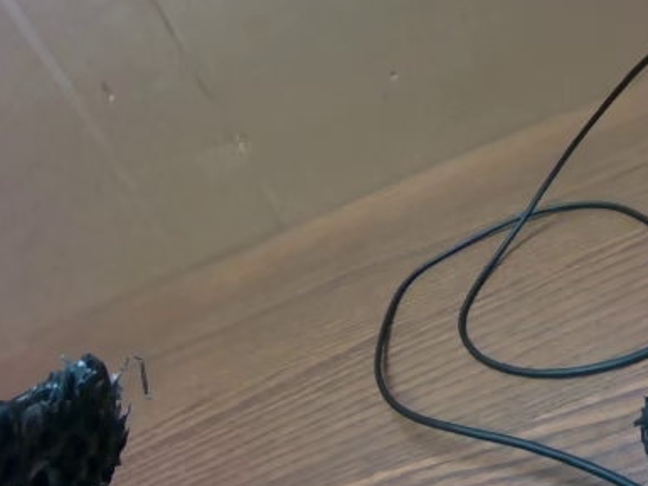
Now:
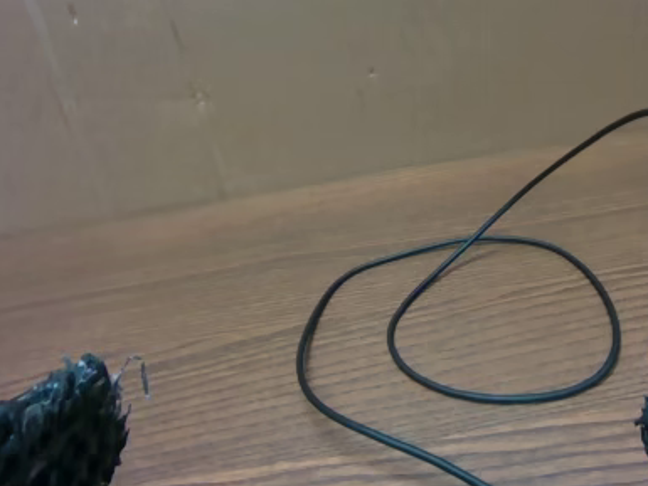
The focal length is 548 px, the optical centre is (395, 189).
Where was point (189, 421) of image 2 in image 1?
[287, 448]
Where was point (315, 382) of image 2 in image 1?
[397, 389]
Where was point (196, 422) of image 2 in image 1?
[293, 448]
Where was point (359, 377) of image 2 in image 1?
[438, 376]
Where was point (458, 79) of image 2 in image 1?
[479, 60]
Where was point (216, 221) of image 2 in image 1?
[279, 252]
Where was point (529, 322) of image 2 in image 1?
[599, 286]
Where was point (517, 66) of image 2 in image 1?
[536, 31]
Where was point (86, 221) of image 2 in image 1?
[164, 278]
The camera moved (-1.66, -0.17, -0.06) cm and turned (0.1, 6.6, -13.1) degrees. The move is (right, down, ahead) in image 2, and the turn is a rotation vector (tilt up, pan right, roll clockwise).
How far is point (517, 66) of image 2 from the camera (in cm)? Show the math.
Same point in image 1: (536, 31)
Lens distortion: small
Without the rotation = (536, 31) rotated by (-0.1, -6.6, 13.1) degrees = (502, 64)
Disparity in x = 502 - 517 = -15 px
Pixels from centre = 502 - 395 = 107 px
Depth = (focal length * move right - pixels from centre * move ahead) / disparity = (548 * (-1.66) - 107 * (-0.06)) / (-15) = (-909.68 - (-6.42)) / (-15) = -903.26 / (-15) = 60.2 cm
